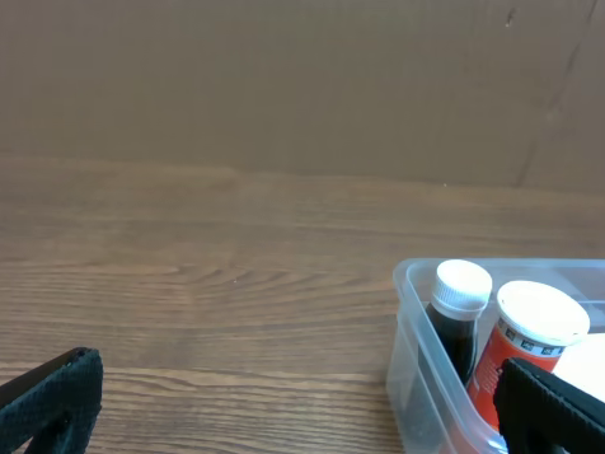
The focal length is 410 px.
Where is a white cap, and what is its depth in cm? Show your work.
Position in the image: (462, 293)
Endpoints: (455, 318), (467, 262)
Span in pixels = √((467 - 455)² + (318 - 262)²) = 57 px
Physical span ≈ 3.2 cm
Depth = focal length · physical span / span in pixels = 410 · 3.2 / 57 = 23.0 cm
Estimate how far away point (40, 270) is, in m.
0.375
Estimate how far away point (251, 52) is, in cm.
52.6
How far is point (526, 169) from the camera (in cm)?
61.7
